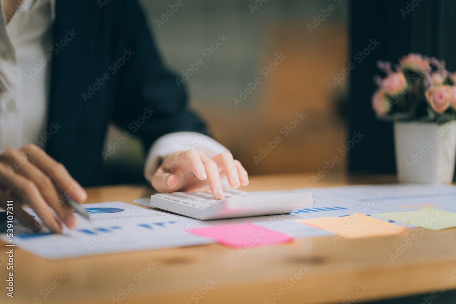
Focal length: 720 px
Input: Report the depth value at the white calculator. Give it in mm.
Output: I'd say 641 millimeters.
